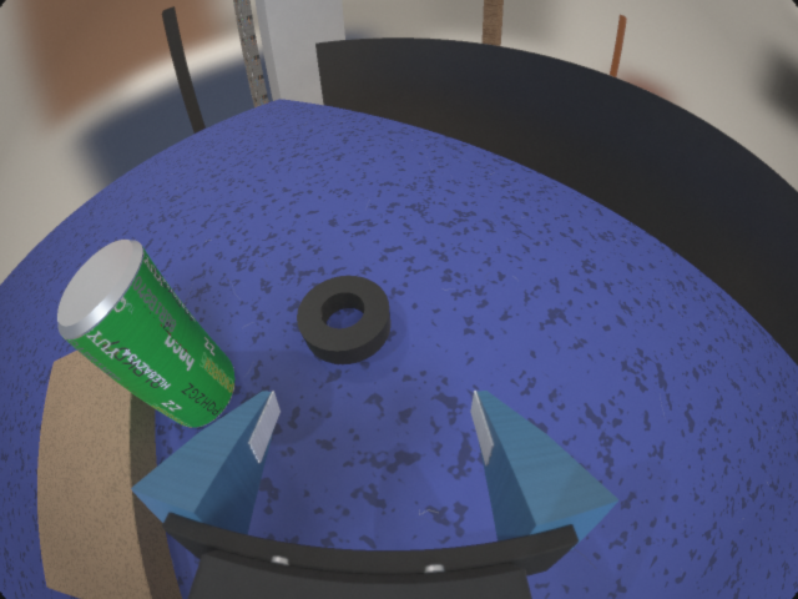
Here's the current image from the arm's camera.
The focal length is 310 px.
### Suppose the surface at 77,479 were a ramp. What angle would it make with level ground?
0°

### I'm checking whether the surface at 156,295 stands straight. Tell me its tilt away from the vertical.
0°

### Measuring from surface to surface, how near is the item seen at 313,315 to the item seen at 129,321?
2.3in

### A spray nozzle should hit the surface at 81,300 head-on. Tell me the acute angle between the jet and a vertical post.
0°

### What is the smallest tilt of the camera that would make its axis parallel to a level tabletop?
51°

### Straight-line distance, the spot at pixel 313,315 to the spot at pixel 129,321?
5.0in

